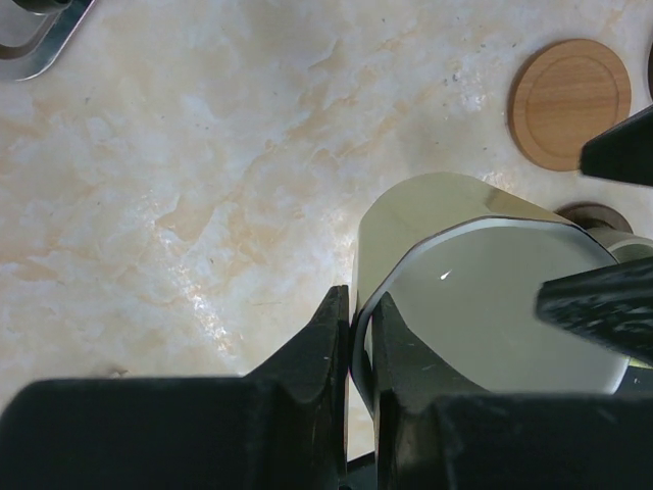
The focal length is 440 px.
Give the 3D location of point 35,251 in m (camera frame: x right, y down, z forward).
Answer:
(-0.202, 0.005, 0.321)

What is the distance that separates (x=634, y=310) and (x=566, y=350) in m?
0.049

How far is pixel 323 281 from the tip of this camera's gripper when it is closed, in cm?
18.6

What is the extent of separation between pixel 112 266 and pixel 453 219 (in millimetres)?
280

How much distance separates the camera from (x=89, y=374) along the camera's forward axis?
348 millimetres

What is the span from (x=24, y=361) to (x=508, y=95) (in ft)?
1.326

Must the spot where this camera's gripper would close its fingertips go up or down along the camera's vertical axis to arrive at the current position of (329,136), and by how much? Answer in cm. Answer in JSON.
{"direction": "up", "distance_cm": 9.4}

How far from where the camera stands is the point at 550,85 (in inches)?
11.59

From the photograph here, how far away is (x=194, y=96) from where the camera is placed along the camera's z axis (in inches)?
11.66

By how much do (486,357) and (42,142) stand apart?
0.996 ft

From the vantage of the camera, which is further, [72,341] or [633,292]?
[72,341]

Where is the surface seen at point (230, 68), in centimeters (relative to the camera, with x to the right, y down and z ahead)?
(-6.2, -11.5, 29.2)

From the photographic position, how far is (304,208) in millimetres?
319

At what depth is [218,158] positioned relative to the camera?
12.11 inches

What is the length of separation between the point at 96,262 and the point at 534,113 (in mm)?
328

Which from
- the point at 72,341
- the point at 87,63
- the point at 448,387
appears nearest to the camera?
the point at 448,387

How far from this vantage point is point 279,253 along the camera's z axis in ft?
1.073

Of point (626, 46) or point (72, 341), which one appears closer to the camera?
point (626, 46)

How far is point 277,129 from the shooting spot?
30.3 centimetres

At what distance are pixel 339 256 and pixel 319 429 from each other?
26.9cm

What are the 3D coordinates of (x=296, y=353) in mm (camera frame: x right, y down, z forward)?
(-6, 22, 91)

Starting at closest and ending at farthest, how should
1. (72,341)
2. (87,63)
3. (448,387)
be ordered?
(448,387)
(87,63)
(72,341)

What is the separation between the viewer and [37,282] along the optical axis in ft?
1.072

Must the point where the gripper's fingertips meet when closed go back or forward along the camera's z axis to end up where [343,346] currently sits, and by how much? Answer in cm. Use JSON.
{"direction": "back", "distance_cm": 3.8}

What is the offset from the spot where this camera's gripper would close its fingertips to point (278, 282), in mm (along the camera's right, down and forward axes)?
(-47, 8, 184)

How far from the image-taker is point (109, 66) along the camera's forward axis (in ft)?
0.952
